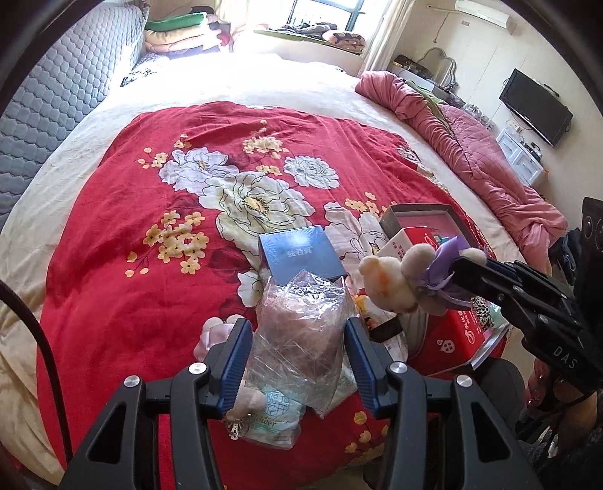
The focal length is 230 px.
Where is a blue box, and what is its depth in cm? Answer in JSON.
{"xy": [299, 253], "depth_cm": 23.7}
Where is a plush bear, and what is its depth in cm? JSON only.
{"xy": [400, 279], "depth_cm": 14.5}
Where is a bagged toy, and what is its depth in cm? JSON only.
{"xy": [302, 324], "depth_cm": 10.9}
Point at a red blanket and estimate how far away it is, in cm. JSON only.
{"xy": [112, 241], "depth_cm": 23.6}
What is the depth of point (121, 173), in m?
0.294
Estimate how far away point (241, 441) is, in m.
0.172
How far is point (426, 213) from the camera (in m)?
0.430
